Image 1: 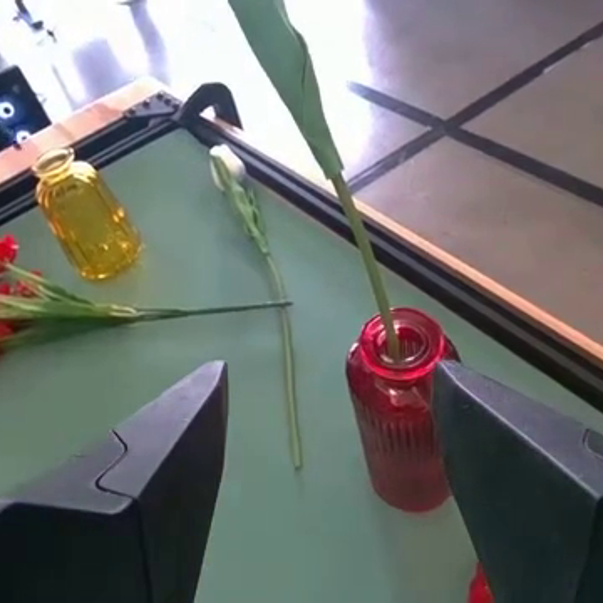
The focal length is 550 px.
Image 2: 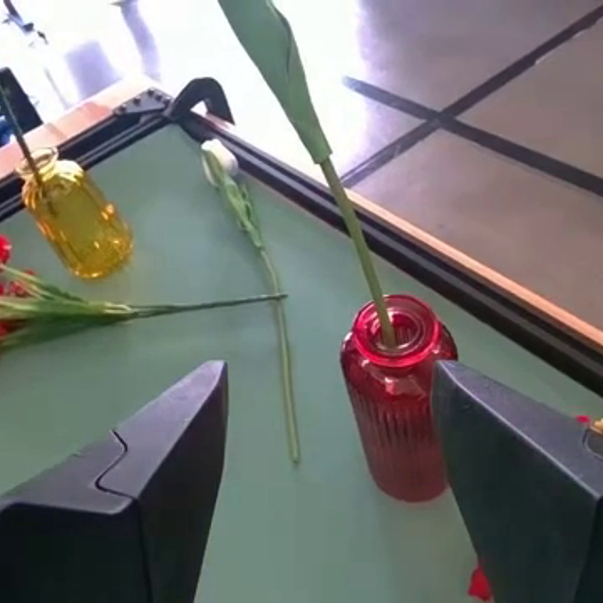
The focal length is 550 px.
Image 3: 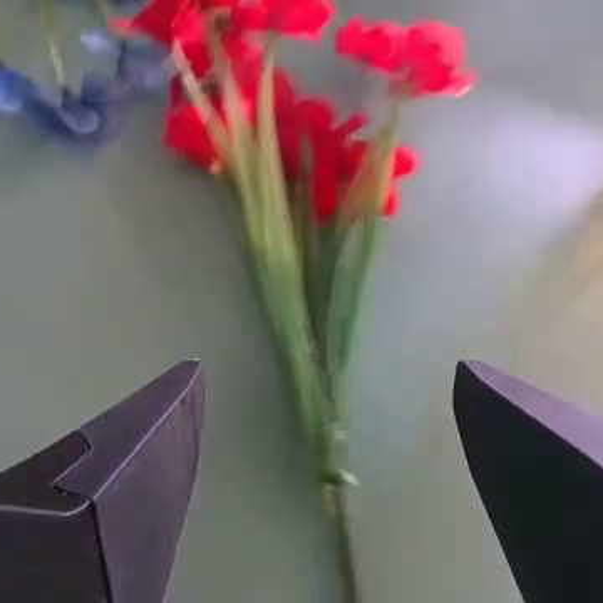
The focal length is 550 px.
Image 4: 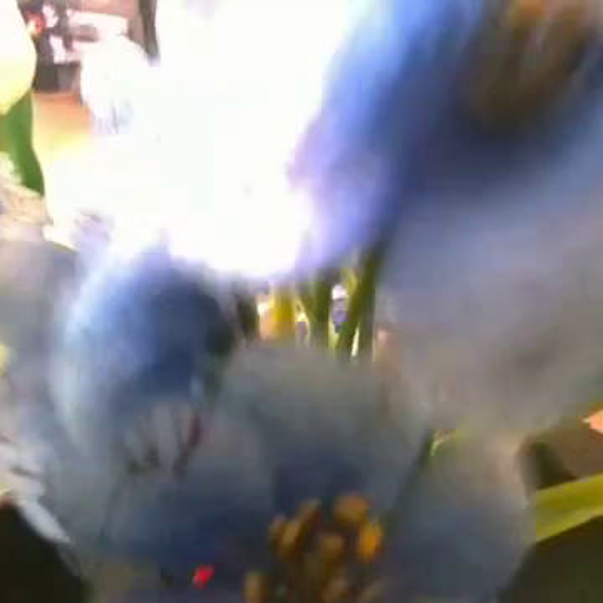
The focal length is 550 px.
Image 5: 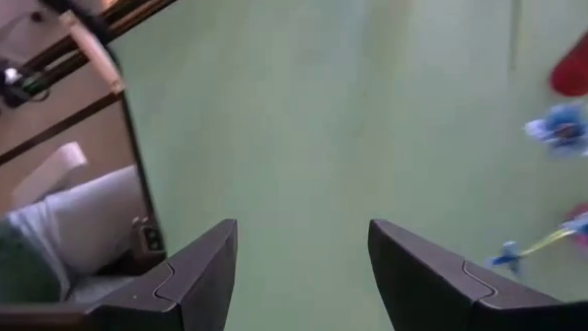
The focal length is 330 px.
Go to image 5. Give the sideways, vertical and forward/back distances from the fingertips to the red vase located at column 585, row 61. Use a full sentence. In the tool frame, the red vase located at column 585, row 61 is offset from the fingertips by 31.6cm right, 5.2cm up and 27.6cm forward.
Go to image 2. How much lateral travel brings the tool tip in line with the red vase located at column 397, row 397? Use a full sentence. The side offset from the fingertips to the red vase located at column 397, row 397 works out to 3.3cm right.
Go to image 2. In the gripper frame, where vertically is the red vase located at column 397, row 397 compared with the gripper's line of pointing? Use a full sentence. The up/down move of the end effector in its own frame that lines it up with the red vase located at column 397, row 397 is 6.1cm down.
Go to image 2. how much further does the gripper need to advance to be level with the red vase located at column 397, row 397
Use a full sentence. Moving straight along its axis, the tool tip reaches the level of the red vase located at column 397, row 397 after 9.8cm.
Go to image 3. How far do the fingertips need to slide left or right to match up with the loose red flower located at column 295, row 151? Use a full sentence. The side-to-side move that centers the gripper on the loose red flower located at column 295, row 151 is 0.9cm left.
